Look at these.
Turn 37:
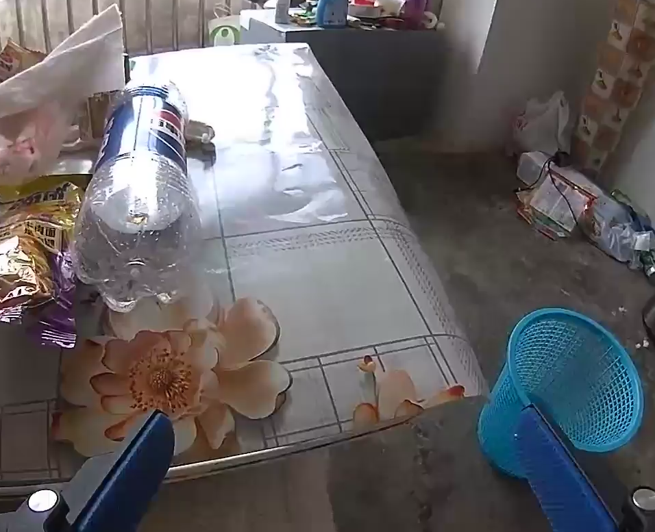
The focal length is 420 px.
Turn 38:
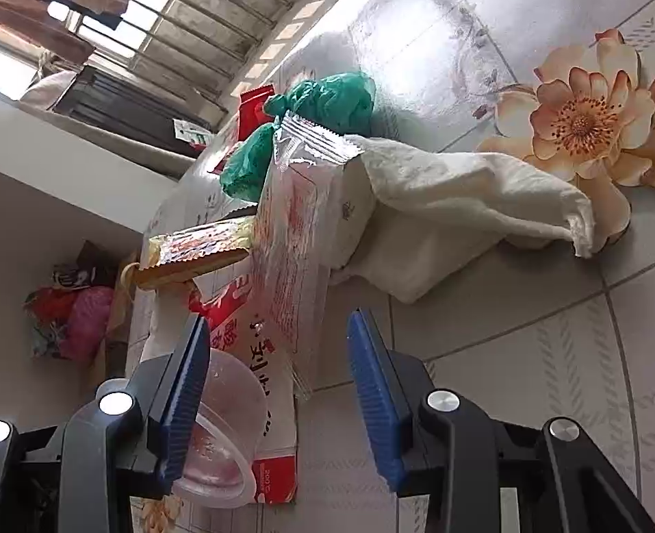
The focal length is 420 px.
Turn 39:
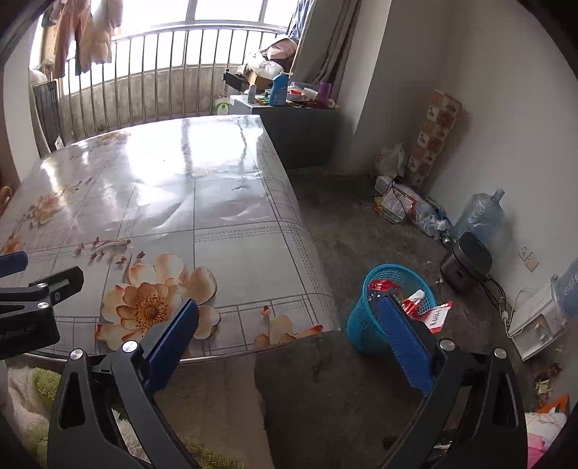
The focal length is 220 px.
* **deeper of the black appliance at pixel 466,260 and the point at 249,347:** the black appliance at pixel 466,260
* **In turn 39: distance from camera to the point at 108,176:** 28.8 cm
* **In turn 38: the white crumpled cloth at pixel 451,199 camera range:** 16.0 cm
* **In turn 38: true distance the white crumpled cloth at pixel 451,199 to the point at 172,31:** 252.4 cm
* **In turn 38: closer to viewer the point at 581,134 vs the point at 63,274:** the point at 581,134
